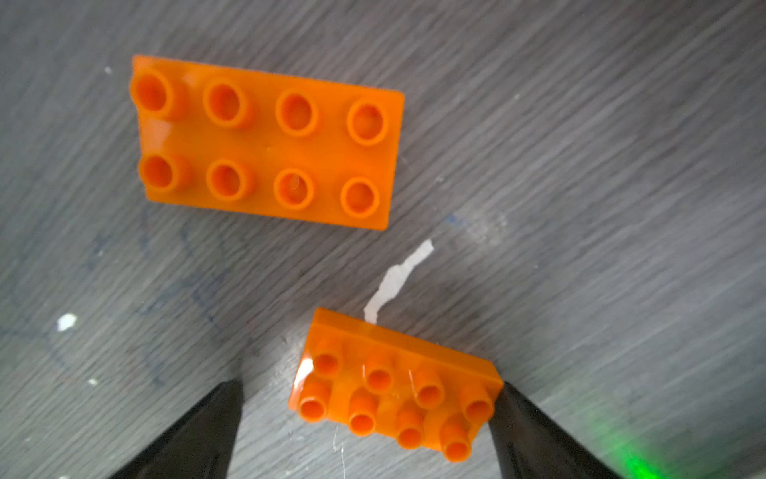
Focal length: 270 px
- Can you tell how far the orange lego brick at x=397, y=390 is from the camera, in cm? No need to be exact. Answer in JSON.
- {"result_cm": 8}
